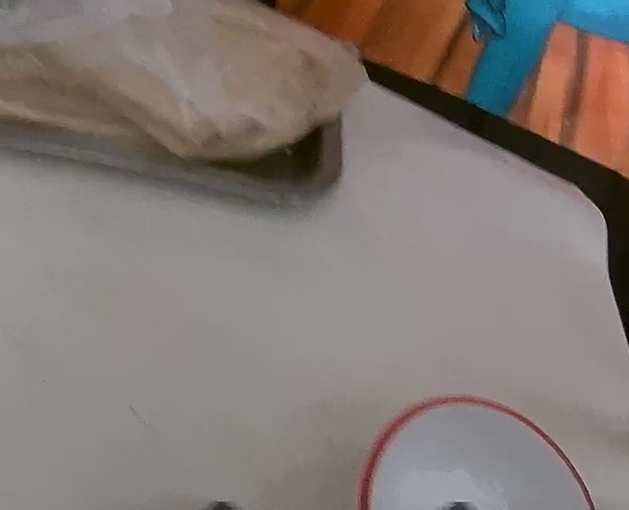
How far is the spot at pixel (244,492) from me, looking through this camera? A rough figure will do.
17cm
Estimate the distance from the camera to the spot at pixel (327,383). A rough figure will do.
21cm
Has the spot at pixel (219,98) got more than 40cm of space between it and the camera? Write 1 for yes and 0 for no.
0
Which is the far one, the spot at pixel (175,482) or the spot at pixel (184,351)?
the spot at pixel (184,351)
